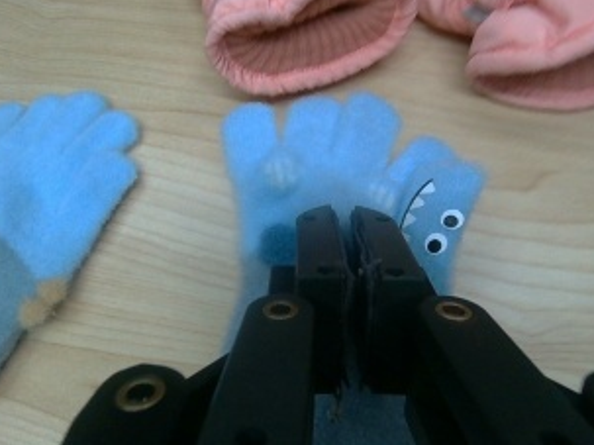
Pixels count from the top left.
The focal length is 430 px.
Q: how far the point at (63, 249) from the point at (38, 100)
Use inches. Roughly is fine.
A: Approx. 4 inches.
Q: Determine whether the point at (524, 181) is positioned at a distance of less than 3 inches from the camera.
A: No.
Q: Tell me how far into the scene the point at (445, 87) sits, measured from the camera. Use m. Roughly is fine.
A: Approx. 0.21 metres.
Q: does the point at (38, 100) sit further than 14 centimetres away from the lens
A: Yes.
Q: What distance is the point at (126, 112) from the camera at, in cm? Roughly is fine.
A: Approx. 21 centimetres.
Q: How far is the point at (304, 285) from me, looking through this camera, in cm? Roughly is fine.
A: Approx. 8 centimetres.
